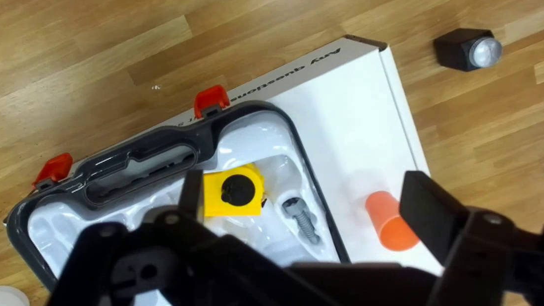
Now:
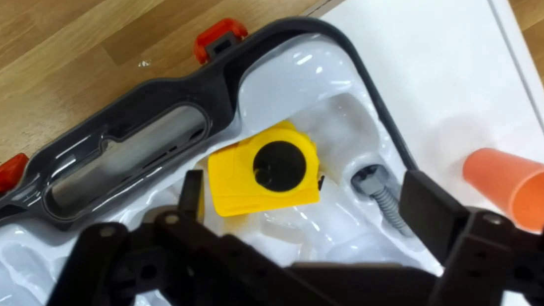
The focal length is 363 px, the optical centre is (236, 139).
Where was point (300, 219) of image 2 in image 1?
[249, 223]
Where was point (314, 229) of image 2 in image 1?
[258, 230]
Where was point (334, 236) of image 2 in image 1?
[270, 237]
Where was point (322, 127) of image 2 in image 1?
[271, 166]
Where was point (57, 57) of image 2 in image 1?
[91, 74]
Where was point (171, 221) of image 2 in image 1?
on the gripper
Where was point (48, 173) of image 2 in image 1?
[88, 173]
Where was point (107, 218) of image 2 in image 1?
[122, 209]
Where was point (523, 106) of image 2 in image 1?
[412, 167]
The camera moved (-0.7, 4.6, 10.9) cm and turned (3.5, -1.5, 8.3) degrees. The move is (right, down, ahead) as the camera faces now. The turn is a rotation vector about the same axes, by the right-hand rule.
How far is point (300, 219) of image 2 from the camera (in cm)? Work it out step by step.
In image 1: (249, 223)
Lens distortion: small
With the camera's turn undone = (249, 223) rotated by (-3.5, 1.5, -8.3) degrees = (273, 243)
Disparity in x = 273 - 300 = -27 px
Pixels from centre = 273 - 236 = 37 px
Depth = (focal length · move right - pixels from centre · move ahead) / disparity = (363 · (-0.7) - 37 · 10.9) / (-27) = (-254.1 - 403.3) / (-27) = -657.4 / (-27) = 24.3 cm
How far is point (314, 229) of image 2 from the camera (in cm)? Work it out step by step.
In image 1: (258, 230)
Lens distortion: small
With the camera's turn undone = (258, 230) rotated by (-3.5, 1.5, -8.3) degrees = (283, 249)
Disparity in x = 283 - 314 = -31 px
Pixels from centre = 283 - 236 = 47 px
Depth = (focal length · move right - pixels from centre · move ahead) / disparity = (363 · (-0.7) - 47 · 10.9) / (-31) = (-254.1 - 512.3) / (-31) = -766.4 / (-31) = 24.7 cm
